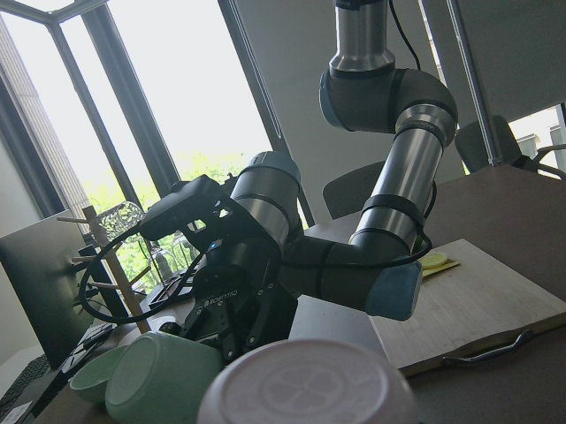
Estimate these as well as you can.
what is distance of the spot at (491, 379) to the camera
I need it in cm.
47.4 cm

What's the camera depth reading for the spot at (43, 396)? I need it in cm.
100.0 cm

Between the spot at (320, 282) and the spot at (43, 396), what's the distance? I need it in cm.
89.7 cm

